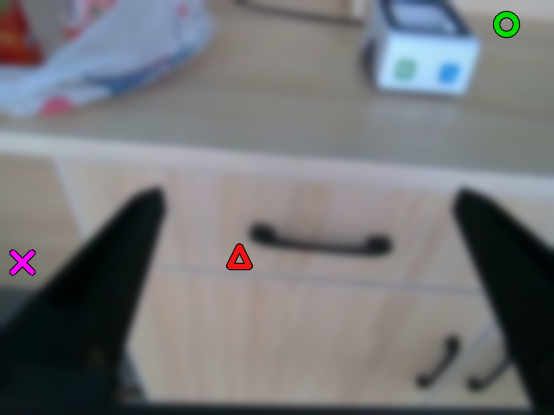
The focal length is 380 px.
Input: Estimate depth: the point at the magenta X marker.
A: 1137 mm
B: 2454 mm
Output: A
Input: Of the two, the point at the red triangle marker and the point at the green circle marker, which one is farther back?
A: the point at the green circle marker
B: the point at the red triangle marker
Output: A
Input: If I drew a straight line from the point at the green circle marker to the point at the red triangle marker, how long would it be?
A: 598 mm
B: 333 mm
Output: A
